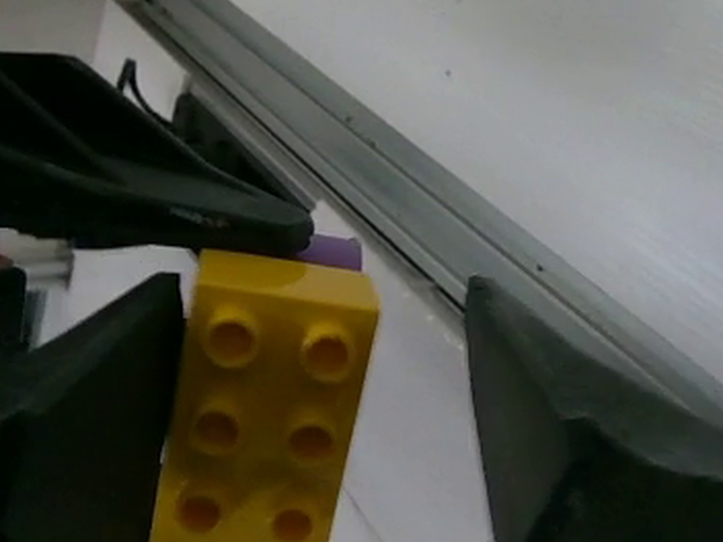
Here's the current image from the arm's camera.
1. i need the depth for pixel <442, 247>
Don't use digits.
Forty-four centimetres
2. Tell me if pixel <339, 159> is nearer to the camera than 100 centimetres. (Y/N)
Y
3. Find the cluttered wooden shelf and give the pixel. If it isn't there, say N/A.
N/A
